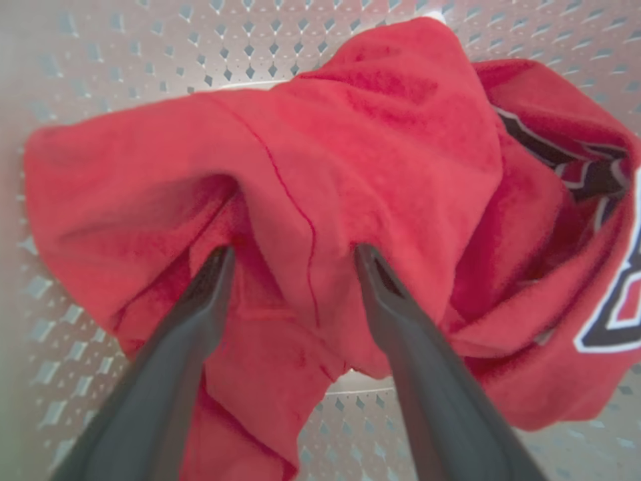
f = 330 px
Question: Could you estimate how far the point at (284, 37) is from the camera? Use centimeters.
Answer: 14.3 centimeters

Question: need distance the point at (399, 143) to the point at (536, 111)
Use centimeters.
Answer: 6.6 centimeters

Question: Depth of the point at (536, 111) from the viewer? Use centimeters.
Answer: 13.4 centimeters

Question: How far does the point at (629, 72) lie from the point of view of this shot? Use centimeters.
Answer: 14.3 centimeters

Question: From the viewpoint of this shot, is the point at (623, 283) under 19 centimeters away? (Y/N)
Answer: Y

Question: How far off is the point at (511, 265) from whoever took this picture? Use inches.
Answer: 4.6 inches

